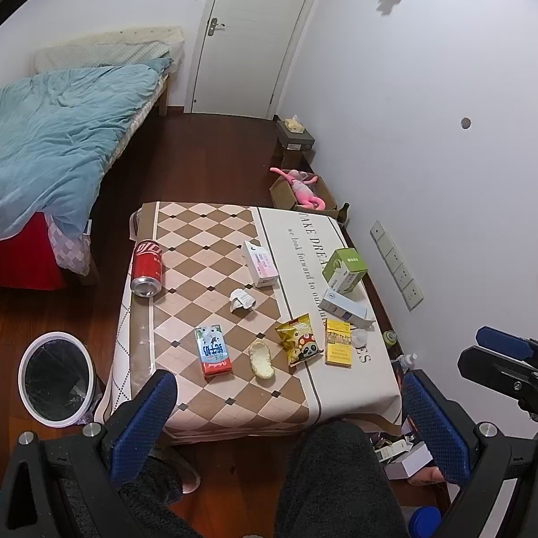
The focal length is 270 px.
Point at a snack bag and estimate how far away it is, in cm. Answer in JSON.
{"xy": [301, 340], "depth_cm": 49.3}
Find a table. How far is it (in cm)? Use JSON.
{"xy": [144, 346], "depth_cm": 44.5}
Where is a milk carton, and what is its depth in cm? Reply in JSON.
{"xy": [213, 350], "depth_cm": 45.0}
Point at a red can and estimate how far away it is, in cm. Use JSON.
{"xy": [148, 268], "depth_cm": 47.4}
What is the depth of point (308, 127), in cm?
178.3
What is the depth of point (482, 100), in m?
0.575
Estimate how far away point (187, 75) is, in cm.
180.7
